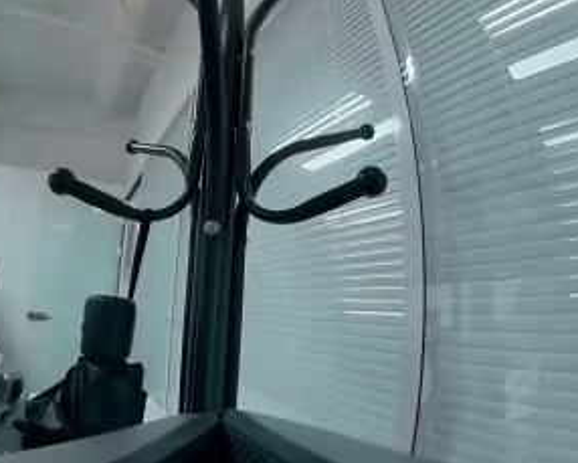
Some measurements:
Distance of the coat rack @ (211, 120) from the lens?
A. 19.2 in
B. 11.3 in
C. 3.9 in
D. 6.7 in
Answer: B
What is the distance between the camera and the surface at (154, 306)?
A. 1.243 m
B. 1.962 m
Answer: B
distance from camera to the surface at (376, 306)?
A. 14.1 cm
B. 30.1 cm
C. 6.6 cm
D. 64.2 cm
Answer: D
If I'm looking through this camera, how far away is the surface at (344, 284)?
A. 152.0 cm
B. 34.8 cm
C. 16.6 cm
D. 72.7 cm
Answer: D
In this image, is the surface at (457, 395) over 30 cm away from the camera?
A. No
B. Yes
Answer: B
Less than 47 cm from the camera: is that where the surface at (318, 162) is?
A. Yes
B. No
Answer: B
